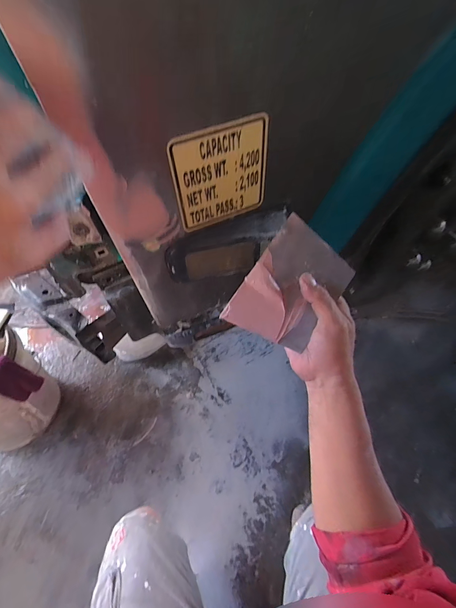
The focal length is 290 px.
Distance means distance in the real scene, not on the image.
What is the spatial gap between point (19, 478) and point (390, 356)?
4.609ft

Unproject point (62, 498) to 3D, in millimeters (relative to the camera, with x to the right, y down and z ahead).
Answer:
(-470, 552, 835)

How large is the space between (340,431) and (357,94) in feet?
1.52

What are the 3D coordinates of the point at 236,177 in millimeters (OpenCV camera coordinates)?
(11, -166, 385)

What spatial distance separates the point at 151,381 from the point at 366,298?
2.994 feet

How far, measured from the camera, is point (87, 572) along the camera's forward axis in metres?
0.74

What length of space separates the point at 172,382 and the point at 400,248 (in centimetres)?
89.7

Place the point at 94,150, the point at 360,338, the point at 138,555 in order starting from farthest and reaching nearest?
the point at 360,338 → the point at 138,555 → the point at 94,150

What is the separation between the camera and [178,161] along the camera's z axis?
1.089 ft

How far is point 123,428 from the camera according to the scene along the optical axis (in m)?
0.93

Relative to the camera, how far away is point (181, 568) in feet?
1.81

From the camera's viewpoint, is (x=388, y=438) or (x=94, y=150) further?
(x=388, y=438)

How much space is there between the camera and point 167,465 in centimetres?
87.0

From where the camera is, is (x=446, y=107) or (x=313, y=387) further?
(x=446, y=107)

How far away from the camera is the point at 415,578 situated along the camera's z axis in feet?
0.92

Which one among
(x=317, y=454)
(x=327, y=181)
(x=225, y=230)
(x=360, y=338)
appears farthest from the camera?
(x=360, y=338)

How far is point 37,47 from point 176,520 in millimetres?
958

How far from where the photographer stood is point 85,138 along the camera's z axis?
0.28 meters

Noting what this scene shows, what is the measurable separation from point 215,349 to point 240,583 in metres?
0.65

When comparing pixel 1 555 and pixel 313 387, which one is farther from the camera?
pixel 1 555

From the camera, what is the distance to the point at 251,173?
0.39 meters

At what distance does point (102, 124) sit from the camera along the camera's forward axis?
10.86 inches

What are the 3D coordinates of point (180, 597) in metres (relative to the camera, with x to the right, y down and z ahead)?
(-0.082, 0.511, 0.512)
